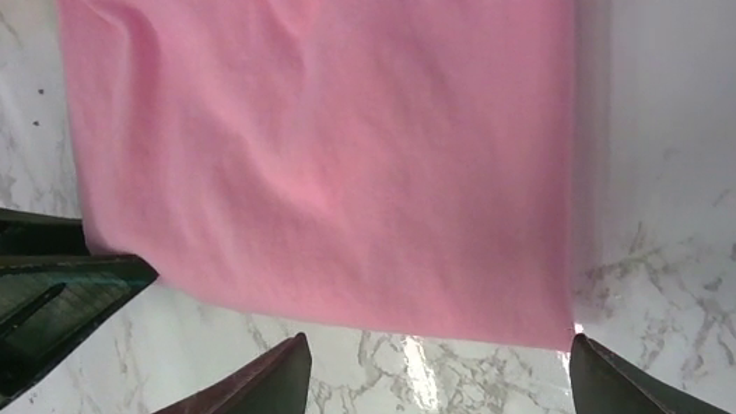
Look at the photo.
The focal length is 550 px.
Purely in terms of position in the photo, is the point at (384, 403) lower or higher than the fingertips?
lower

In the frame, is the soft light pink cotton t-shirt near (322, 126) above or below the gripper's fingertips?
above

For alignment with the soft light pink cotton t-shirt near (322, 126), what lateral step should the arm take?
left: 1.6 inches

